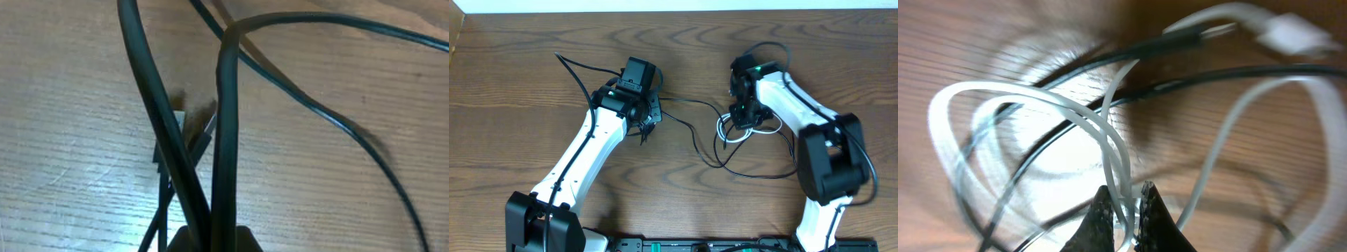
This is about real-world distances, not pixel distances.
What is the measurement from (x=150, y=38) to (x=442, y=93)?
0.186 m

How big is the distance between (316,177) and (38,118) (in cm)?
16.8

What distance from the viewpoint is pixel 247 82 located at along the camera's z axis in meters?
0.222

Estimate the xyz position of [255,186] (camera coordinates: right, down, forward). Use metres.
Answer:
(0.019, 0.037, 0.233)

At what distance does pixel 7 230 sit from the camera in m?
0.214

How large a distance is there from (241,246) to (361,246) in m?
0.196

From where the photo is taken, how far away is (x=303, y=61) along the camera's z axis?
0.225 metres

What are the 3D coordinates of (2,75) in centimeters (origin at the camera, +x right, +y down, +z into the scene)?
(-12.2, -2.7, 20.1)

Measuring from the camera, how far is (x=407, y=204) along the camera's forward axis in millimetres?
250

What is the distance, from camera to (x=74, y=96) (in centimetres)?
20.9

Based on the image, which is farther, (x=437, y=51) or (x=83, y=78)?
(x=437, y=51)

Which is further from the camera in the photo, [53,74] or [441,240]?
[441,240]

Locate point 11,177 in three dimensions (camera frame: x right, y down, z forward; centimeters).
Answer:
(-12.1, 3.0, 21.0)

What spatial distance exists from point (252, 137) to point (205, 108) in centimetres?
3.3

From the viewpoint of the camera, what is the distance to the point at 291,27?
0.221 m

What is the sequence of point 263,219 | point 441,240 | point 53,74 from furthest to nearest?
point 441,240
point 263,219
point 53,74

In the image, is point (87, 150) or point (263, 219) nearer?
point (87, 150)

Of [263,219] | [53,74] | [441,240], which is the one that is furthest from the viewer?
[441,240]

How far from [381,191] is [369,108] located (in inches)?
2.14

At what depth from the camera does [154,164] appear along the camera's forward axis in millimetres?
221

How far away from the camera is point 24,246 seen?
8.55 inches

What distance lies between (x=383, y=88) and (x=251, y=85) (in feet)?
0.276

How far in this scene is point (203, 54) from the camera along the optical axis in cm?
21.6
